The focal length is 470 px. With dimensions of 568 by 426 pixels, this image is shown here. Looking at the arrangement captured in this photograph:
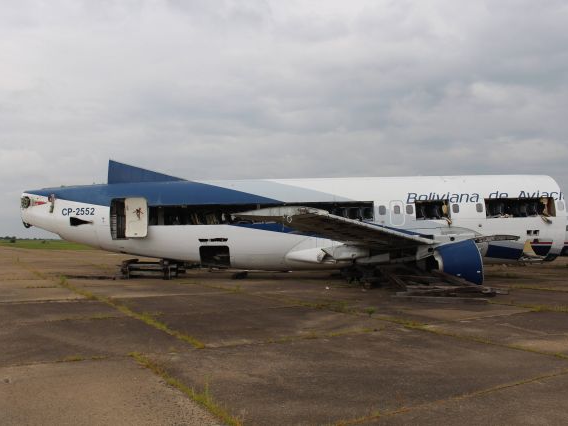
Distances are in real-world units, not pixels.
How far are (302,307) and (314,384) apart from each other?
5.06m

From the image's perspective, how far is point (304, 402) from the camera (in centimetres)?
411

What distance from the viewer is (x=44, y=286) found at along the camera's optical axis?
527 inches

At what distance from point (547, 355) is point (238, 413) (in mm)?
4032

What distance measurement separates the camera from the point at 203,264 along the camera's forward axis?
52.4 feet

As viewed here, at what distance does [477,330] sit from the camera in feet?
23.7

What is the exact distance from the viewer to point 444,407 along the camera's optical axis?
3992 mm

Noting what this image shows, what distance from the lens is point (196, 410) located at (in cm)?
390

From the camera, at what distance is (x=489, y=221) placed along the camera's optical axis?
14540mm

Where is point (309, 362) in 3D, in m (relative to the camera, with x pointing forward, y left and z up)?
(5.42, -0.29, -1.73)

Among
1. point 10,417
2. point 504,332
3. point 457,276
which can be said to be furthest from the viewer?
point 457,276

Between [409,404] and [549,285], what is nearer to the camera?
[409,404]

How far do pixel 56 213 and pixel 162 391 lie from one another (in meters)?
13.6

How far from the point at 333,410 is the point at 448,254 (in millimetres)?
8611

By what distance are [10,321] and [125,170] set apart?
30.2 ft

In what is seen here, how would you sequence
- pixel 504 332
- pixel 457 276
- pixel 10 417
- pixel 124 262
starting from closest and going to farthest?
pixel 10 417, pixel 504 332, pixel 457 276, pixel 124 262

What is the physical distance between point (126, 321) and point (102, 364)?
9.04 ft

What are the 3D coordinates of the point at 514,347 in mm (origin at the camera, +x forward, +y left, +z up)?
(6137, -3013, -1759)

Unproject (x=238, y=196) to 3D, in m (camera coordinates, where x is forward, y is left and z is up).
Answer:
(15.31, 1.49, 0.54)

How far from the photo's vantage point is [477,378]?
4.79 meters

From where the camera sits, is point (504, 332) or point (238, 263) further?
point (238, 263)

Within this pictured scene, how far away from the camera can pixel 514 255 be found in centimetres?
1454

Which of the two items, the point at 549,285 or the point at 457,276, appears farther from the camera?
the point at 549,285
